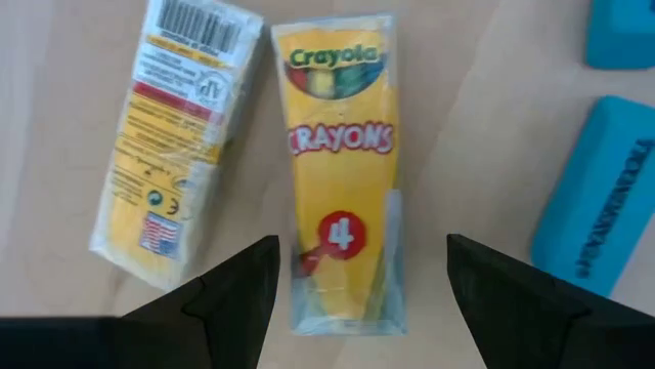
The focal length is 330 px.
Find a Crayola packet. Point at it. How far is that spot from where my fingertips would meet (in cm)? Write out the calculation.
Where the fingertips would meet: at (360, 245), depth ≈ 11.0 cm
Crayola packet: at (340, 174), depth ≈ 8.7 cm
Ahead = object depth − fingertip depth = 8.7 − 11.0 = -2.3 cm
Right of the fingertips ≈ -0.7 cm
Down from the fingertips ≈ -2.2 cm
Total distance = √(ahead² + right² + down²) = √((-2.3)² + (-0.7)² + (-2.2)²) = 3.3 cm
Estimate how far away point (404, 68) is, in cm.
10.1
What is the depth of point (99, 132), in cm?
11.6
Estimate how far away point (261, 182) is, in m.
0.111
